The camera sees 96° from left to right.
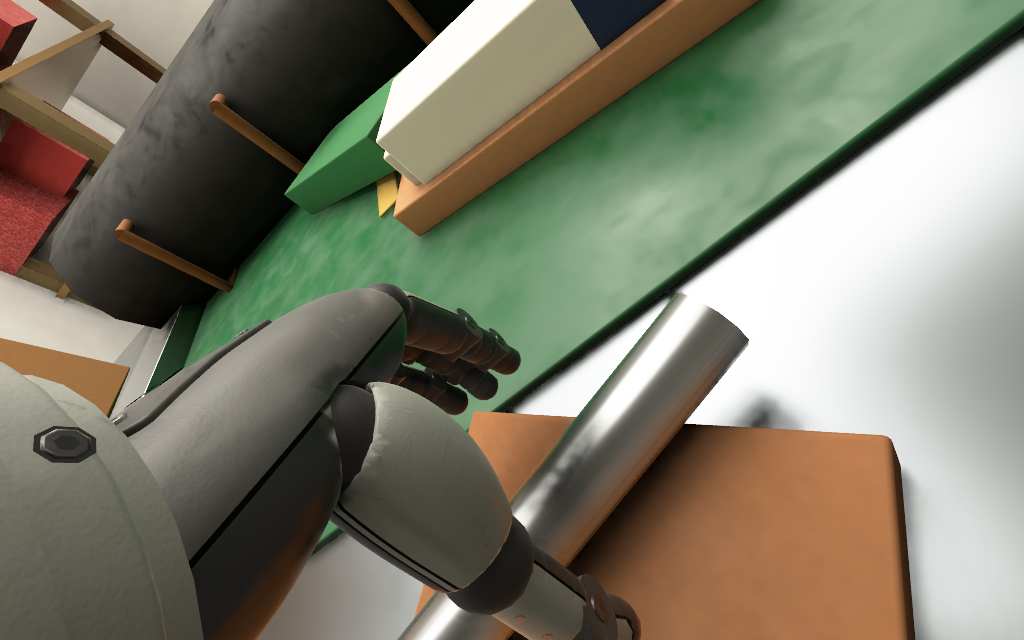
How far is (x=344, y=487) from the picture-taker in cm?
7.3

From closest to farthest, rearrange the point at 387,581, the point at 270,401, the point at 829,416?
1. the point at 270,401
2. the point at 829,416
3. the point at 387,581

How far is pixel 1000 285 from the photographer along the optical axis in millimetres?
141

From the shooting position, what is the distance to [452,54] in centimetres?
31.7

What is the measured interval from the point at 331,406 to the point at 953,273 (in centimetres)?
19.1

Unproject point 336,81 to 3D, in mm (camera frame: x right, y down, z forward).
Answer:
(-240, -326, 630)

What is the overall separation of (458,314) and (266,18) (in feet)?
2.116

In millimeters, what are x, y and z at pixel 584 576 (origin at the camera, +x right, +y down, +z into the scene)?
(16, 57, 103)

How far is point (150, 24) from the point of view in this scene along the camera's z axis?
2.368 m

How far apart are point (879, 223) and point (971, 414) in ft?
0.246

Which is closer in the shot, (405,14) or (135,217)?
(405,14)

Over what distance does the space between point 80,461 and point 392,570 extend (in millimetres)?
244

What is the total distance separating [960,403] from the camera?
0.442 ft

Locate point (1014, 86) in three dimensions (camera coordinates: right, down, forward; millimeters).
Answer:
(180, -83, 165)

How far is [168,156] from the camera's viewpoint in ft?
2.140

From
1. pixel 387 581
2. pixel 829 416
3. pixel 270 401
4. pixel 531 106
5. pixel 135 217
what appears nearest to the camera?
pixel 270 401

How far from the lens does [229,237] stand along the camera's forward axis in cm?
74.1

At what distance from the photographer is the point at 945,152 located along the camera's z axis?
0.555 feet

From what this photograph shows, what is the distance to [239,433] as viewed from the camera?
0.189 ft

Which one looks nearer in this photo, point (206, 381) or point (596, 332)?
point (206, 381)

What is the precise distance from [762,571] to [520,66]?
11.59 inches

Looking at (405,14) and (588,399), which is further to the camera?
(405,14)

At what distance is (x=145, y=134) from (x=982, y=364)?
88.7 cm
